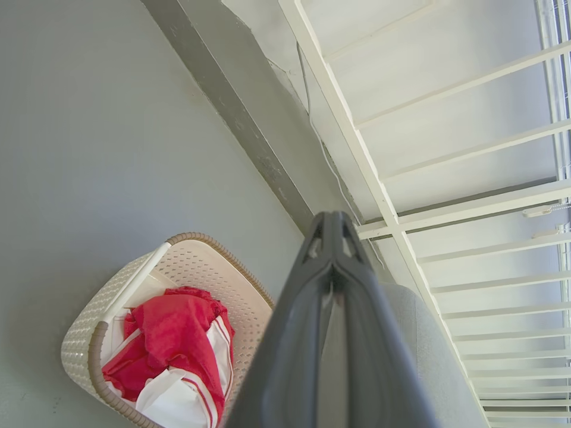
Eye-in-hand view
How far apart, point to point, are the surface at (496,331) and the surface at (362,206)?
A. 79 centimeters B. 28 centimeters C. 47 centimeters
A.
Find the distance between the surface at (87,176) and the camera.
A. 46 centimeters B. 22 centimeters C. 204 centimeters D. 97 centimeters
A.
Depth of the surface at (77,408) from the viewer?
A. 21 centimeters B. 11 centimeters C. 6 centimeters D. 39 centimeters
D.
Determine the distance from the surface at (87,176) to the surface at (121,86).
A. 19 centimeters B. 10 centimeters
A.
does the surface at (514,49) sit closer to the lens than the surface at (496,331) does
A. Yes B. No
A.
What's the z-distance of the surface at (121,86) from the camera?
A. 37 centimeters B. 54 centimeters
B.
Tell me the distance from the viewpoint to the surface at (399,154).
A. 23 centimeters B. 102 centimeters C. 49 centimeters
B.
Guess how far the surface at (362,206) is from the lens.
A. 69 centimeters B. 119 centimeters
B.
